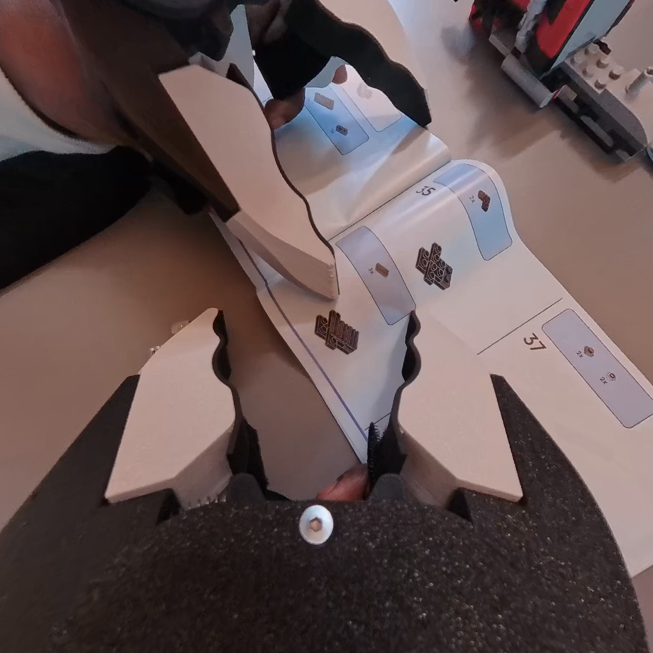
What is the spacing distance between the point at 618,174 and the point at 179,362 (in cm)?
22.0

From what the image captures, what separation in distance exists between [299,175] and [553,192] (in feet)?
0.44

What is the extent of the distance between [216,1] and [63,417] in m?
0.20

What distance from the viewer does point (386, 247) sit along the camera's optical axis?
147mm

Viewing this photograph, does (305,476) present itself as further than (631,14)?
No

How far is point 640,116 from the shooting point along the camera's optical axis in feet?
0.43

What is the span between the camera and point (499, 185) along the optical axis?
0.14m

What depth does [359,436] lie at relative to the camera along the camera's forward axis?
139mm

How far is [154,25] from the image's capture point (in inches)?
3.06

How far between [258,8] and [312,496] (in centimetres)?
21.6

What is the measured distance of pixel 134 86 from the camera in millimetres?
77

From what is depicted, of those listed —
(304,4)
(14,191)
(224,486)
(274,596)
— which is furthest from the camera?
(14,191)

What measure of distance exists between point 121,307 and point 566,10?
0.821 feet

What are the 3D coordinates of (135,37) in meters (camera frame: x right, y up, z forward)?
(-0.051, 0.077, 0.076)

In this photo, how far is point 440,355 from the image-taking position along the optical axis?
0.10 meters

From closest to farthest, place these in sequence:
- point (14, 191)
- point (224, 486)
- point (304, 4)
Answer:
1. point (224, 486)
2. point (304, 4)
3. point (14, 191)

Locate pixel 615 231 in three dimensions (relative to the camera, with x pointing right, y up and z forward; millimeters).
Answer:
(141, 46, 143)

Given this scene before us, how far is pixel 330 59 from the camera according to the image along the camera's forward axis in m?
0.14

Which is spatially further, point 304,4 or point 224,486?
point 304,4

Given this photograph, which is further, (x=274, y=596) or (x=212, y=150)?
(x=212, y=150)

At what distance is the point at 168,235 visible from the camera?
0.17 meters

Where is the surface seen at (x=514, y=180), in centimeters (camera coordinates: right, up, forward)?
(9.8, 7.6, 15.2)

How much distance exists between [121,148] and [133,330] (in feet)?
0.33
